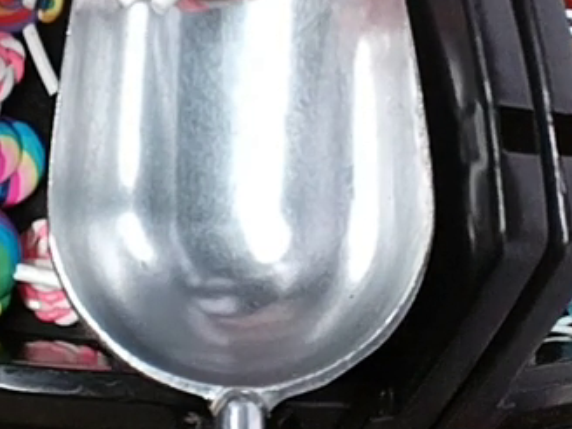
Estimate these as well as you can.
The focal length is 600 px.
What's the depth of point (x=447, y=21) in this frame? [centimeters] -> 9.1 cm from the camera.
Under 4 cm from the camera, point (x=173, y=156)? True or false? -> False.
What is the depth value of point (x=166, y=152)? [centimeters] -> Approximately 9.7 cm.
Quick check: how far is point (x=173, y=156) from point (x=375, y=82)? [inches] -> Estimated: 1.4 in.
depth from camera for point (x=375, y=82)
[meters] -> Close to 0.099 m.
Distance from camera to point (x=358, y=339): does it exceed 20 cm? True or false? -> False.
